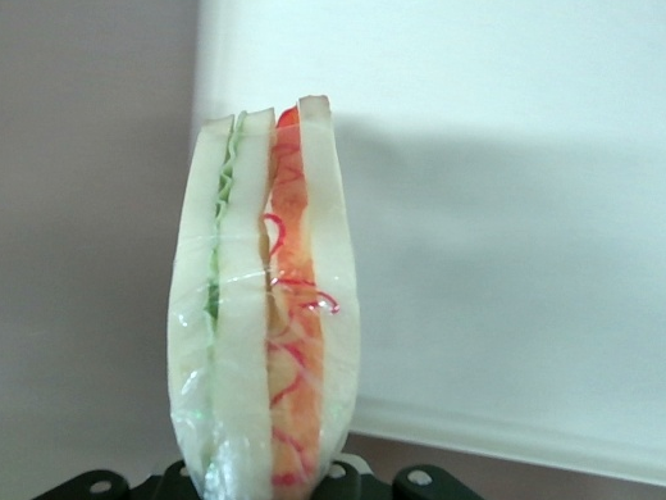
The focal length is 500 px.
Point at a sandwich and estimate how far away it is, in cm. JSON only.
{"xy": [264, 321], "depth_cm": 11.3}
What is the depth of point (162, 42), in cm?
22.3
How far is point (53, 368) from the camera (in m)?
0.309
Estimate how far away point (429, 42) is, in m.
0.212
